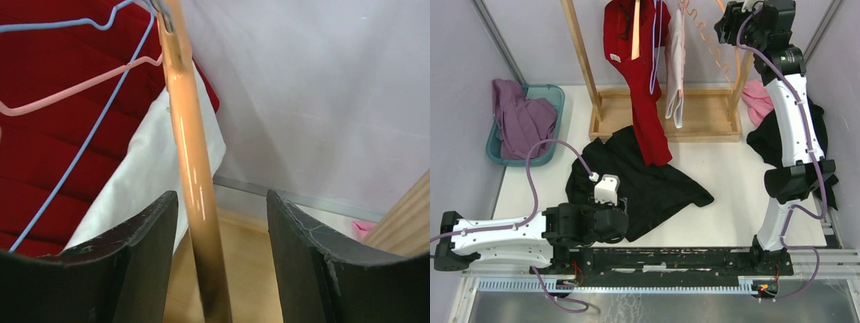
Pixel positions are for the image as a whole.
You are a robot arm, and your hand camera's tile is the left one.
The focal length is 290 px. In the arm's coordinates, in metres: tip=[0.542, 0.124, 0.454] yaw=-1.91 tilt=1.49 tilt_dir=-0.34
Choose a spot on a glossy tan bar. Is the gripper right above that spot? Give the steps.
Glossy tan bar: at (185, 121)
Going straight down, the gripper lands at: (221, 195)
Offset right in the image: about -0.007 m
Offset up in the image: about 0.002 m
Image right, in the arm's axes = (cos(yaw), sin(yaw)) = (cos(-1.91), sin(-1.91)) = (-0.333, -0.943)
Image up, in the arm's axes = (-sin(yaw), cos(yaw)) = (0.943, -0.333)
Move = offset right * image right + offset up * image up = -0.007 * (-0.333, -0.943) + 0.002 * (0.943, -0.333) = (0.004, 0.006) m
Target = tip + move = (0.542, 0.124) + (0.004, 0.006) = (0.546, 0.130) m
Distance to move = sqrt(0.004^2 + 0.006^2) = 0.007 m
Lined up (within 0.02 m)? 0.007 < 0.02, so yes
